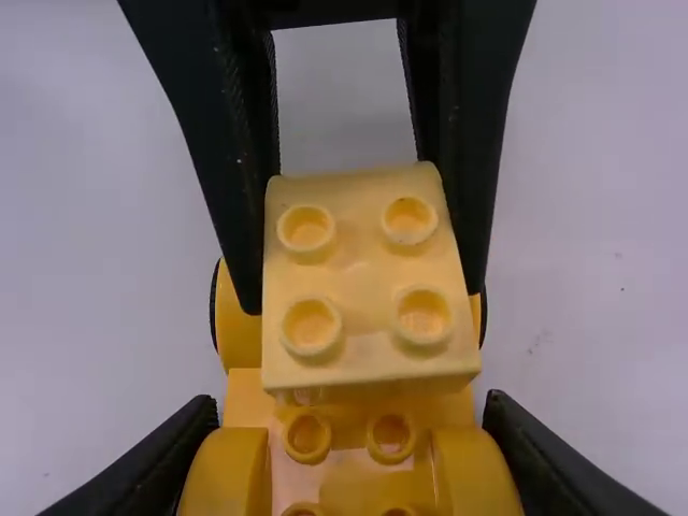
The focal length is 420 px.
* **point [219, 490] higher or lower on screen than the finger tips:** lower
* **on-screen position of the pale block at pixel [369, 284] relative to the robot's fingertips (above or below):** above
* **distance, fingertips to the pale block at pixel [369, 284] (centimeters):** 4.0
